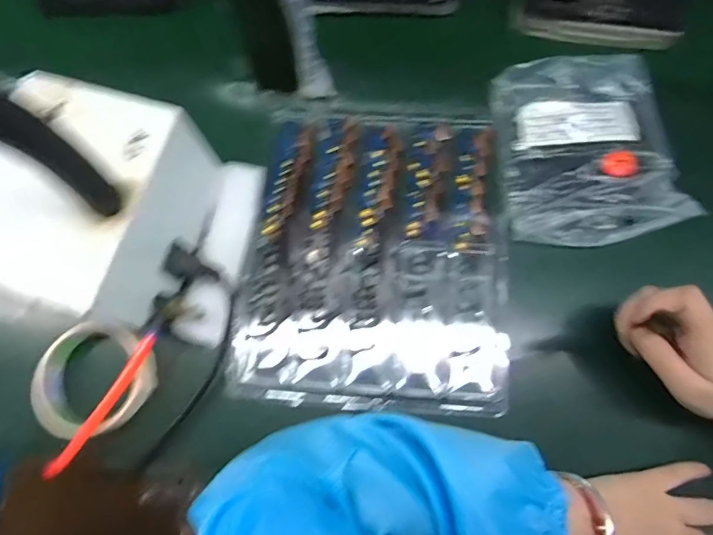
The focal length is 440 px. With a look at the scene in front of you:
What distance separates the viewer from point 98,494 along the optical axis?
24.89 inches

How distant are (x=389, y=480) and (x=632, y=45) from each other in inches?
17.58

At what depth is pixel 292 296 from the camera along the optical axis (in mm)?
374

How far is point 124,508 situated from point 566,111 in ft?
2.50

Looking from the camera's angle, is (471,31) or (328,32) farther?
(328,32)

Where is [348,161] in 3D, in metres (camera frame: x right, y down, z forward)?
(-0.007, -0.096, 0.402)

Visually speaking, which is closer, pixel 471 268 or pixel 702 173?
pixel 471 268

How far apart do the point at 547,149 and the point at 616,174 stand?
62 millimetres

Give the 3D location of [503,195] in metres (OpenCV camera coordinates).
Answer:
(0.129, -0.063, 0.389)

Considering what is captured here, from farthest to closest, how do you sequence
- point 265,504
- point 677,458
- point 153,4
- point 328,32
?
point 328,32, point 153,4, point 677,458, point 265,504

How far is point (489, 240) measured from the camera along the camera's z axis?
0.38m

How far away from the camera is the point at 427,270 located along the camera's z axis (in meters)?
0.38

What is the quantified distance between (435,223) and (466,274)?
0.172 ft

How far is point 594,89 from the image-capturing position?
394 millimetres

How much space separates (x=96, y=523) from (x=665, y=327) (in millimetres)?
730

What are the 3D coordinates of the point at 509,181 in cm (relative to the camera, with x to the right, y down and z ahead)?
(13.6, -7.6, 39.2)

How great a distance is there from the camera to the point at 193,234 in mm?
386

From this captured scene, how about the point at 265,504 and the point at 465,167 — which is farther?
the point at 465,167

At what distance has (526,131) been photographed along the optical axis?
39.1cm

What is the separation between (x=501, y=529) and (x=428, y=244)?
0.701ft

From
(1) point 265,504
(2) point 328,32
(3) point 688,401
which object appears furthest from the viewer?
(2) point 328,32

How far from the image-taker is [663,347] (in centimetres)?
29.4

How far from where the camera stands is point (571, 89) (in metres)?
0.40
